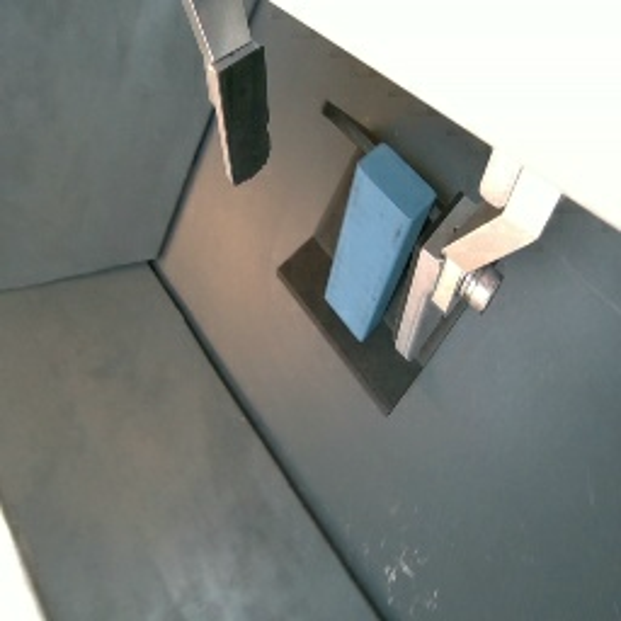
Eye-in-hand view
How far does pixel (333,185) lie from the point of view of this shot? 31.2 centimeters
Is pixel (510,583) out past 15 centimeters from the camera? Yes
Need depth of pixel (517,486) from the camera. 26.1 centimeters
